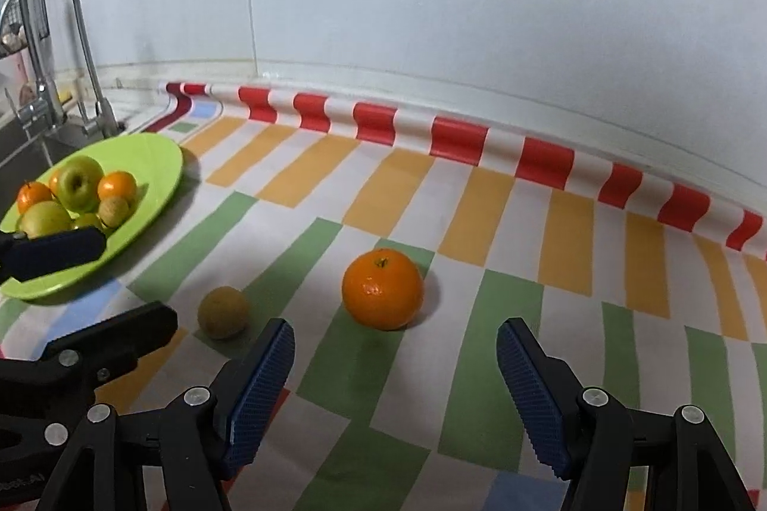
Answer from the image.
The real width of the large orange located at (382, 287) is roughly 41mm.
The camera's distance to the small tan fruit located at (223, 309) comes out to 164mm.
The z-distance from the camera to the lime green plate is 284mm.
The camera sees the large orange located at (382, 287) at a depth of 170mm.
